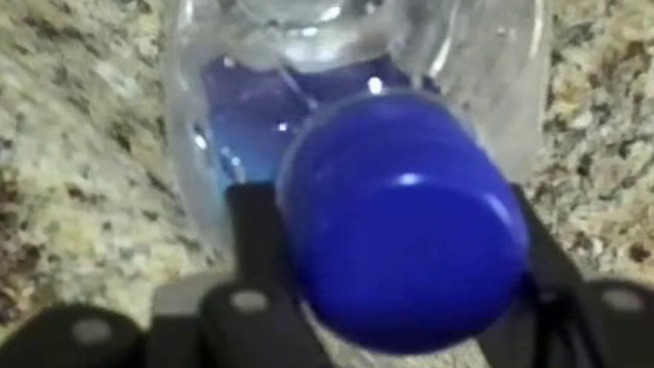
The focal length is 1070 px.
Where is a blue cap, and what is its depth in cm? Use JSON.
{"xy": [398, 203], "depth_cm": 13.4}
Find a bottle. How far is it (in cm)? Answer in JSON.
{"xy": [352, 68], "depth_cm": 17.9}
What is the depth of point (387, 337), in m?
0.14
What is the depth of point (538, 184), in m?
0.32
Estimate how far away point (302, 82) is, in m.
0.18
